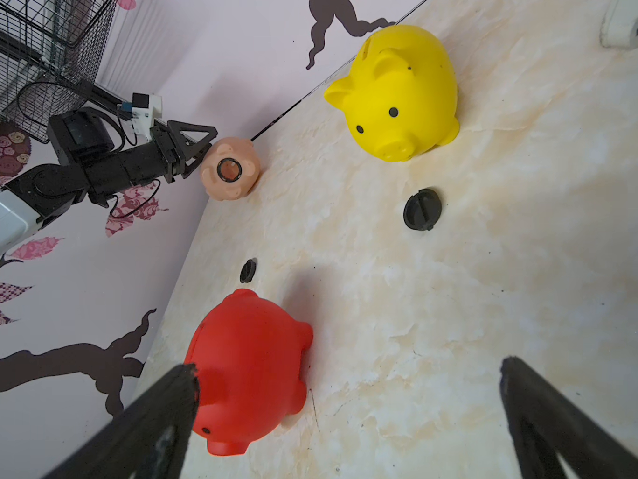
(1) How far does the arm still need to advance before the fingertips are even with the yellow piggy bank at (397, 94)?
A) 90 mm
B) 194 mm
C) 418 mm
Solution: B)
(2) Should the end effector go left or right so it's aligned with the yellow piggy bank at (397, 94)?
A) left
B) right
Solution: B)
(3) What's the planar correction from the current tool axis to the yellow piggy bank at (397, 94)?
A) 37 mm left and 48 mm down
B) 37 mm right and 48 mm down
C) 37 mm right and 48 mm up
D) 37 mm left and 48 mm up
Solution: C)
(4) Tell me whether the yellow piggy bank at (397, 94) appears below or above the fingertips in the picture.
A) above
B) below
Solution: A)
